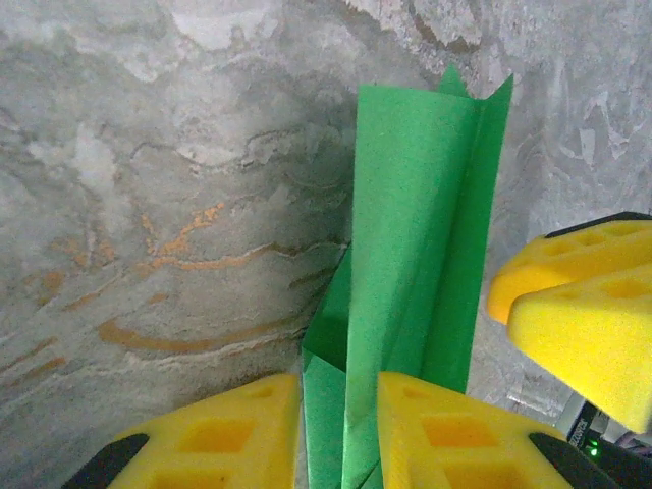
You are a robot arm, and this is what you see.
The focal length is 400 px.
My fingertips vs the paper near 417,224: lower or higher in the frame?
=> In the frame, the fingertips appear lower than the paper near 417,224.
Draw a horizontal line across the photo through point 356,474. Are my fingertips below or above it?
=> The fingertips appear above point 356,474 in the photo.
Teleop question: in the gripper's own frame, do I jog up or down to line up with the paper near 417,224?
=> It's up.
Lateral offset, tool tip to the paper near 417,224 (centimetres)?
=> Estimate: 1.9 centimetres right.
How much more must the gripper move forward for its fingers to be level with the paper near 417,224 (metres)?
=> 0.018 metres or so.
